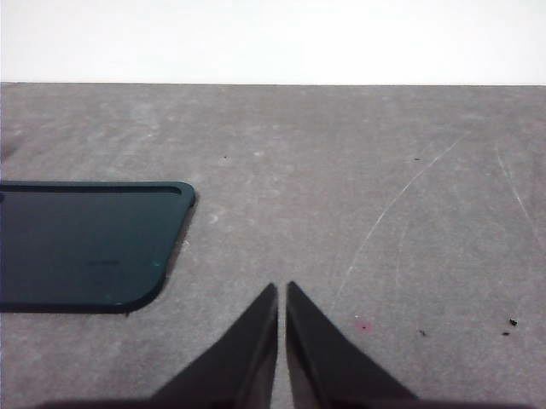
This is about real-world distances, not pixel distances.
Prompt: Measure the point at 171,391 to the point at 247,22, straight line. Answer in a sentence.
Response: My estimate is 65 cm.

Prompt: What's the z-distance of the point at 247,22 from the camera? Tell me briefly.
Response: About 63 cm from the camera.

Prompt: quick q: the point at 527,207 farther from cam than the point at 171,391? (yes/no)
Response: Yes.

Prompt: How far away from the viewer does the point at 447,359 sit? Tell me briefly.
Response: Depth: 23 cm.

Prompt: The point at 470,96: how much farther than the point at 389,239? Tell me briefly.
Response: Roughly 30 cm.

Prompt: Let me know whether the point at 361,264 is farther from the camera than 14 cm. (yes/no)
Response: Yes.

